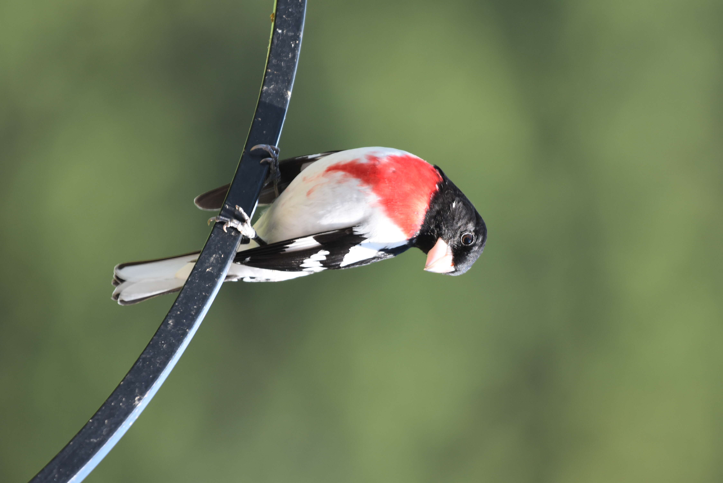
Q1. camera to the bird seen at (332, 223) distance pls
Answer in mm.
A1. Depth: 298 mm.

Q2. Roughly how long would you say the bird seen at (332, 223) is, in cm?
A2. I'd put the bird seen at (332, 223) at 17.3 cm.

